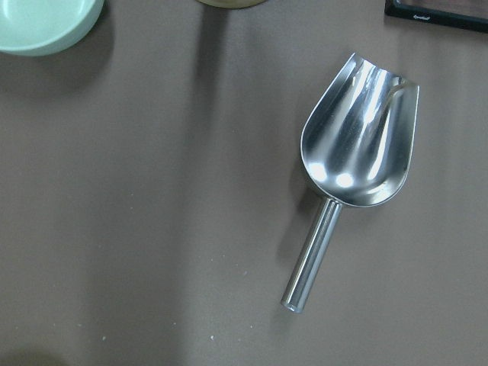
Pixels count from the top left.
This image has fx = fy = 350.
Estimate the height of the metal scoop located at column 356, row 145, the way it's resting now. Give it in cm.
5.5 centimetres
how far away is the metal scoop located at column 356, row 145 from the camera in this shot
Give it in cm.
31.3 centimetres
